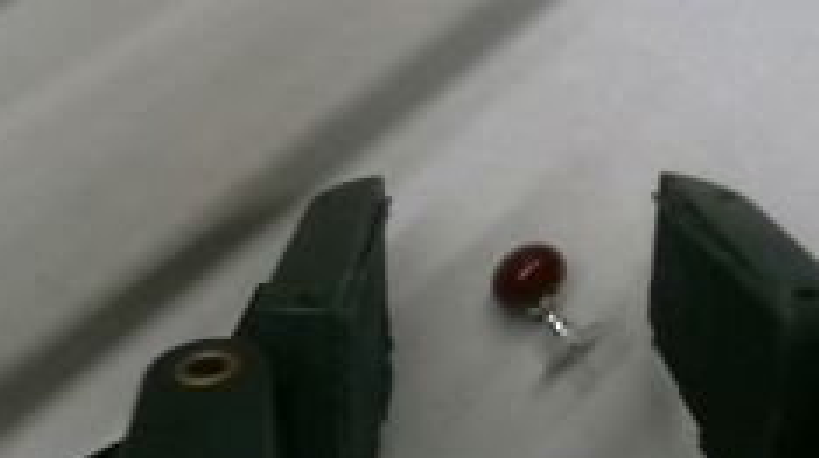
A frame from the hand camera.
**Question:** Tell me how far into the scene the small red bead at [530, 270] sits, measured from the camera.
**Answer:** It's 4.4 inches away.

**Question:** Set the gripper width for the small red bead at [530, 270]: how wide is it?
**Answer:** Just about 0.4 inches.

